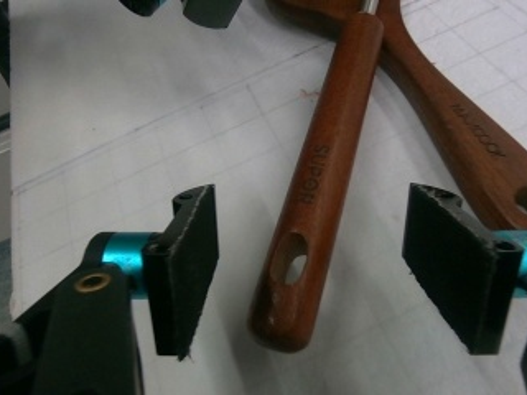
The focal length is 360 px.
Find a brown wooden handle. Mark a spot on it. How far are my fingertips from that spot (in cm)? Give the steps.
Where the fingertips would meet: pixel (303, 217), depth ≈ 11.2 cm
Brown wooden handle: pixel (321, 173), depth ≈ 10.9 cm
Forward = object depth - fingertip depth = 10.9 - 11.2 = -0.3 cm
Right of the fingertips ≈ 0.5 cm
Down from the fingertips ≈ -1.4 cm
Total distance = √(forward² + right² + down²) = √((-0.3)² + 0.5² + (-1.4)²) = 1.5 cm
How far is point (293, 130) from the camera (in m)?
0.152
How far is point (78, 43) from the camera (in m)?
0.215
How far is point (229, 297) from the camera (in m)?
0.123
